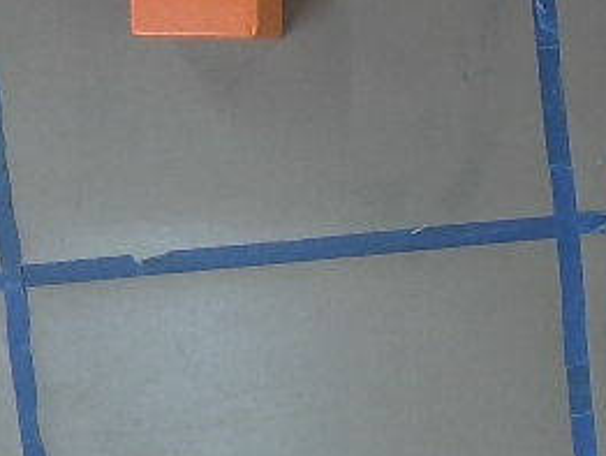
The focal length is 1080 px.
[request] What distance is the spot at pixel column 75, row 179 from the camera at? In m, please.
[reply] Roughly 0.487 m from the viewpoint.
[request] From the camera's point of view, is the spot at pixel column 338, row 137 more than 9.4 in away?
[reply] Yes
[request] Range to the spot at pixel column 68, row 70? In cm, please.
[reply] Roughly 48.0 cm.
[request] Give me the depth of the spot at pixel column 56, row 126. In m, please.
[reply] Approximately 0.485 m.
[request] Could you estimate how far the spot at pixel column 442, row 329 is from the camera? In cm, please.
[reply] Approximately 46.8 cm.
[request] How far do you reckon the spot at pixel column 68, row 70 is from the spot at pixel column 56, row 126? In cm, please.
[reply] Somewhere around 2.5 cm.
